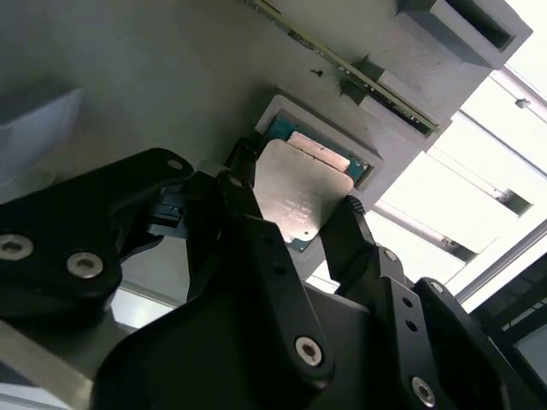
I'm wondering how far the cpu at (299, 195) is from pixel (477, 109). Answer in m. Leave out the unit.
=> 0.094
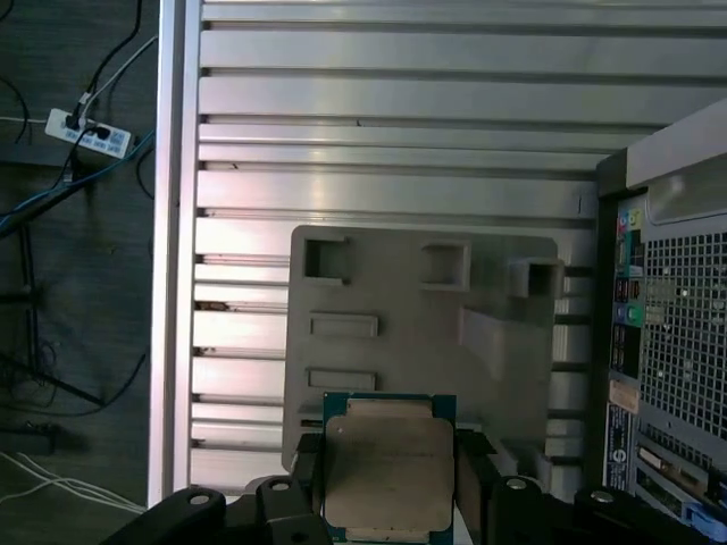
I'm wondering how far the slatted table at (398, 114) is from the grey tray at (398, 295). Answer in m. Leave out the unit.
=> 0.151
